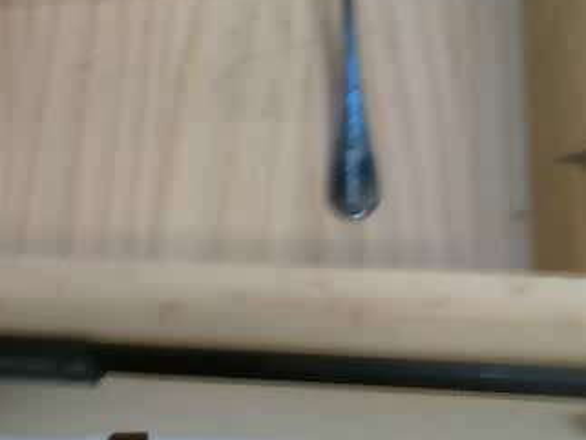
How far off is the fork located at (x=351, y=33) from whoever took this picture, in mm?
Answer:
Maybe 483 mm.
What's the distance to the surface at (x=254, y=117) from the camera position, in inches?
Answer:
Somewhere near 18.6 in.
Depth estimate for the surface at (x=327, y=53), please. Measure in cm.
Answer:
About 48.6 cm.
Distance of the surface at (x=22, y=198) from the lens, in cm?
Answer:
Roughly 45.8 cm from the viewpoint.
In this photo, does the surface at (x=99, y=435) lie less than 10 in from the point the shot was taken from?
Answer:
No
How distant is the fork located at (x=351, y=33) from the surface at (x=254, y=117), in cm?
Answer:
It comes to 5.6 cm.
